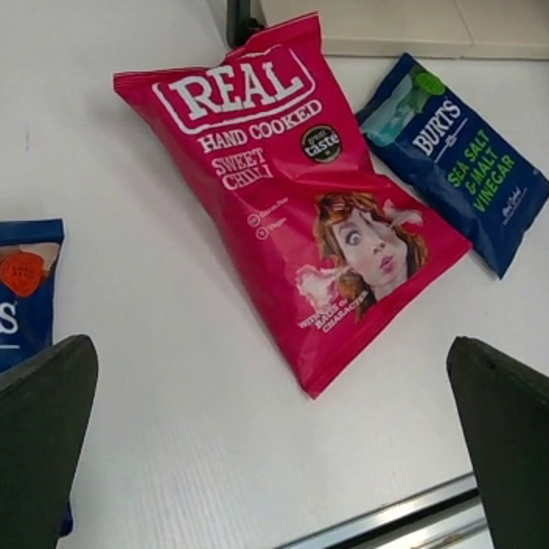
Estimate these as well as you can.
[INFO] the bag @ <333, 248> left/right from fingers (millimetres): right: 35
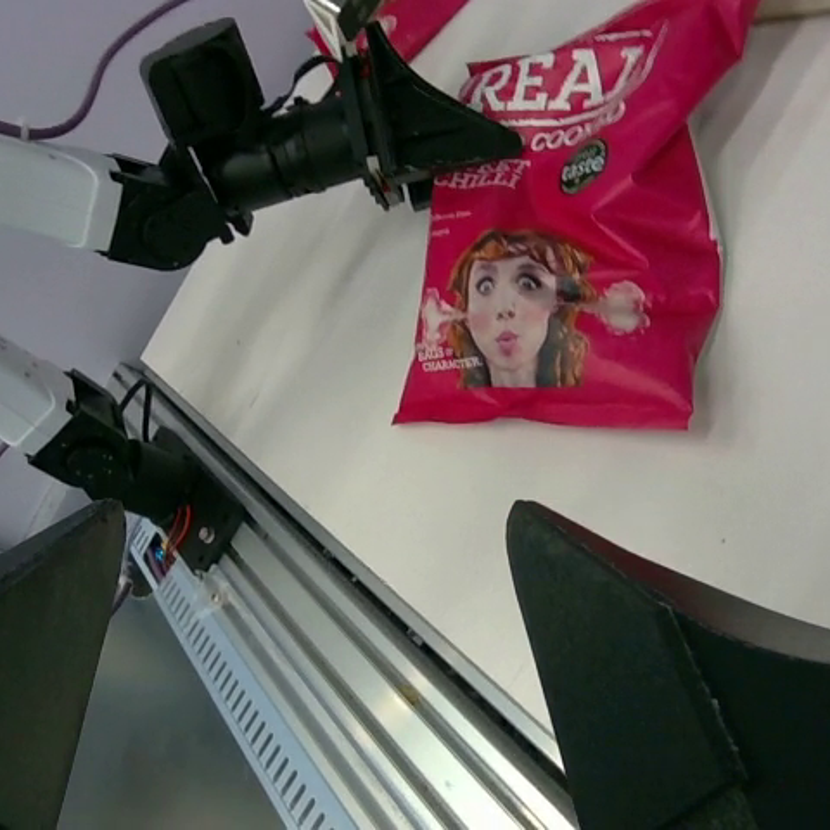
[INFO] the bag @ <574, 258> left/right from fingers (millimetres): right: 138
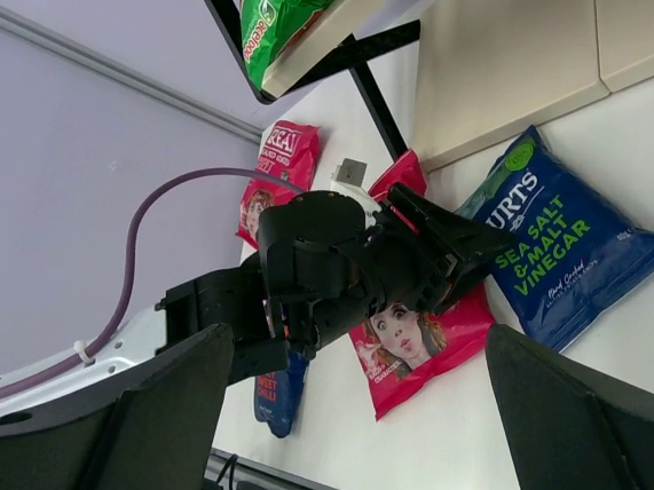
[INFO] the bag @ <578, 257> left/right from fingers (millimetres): right: 175
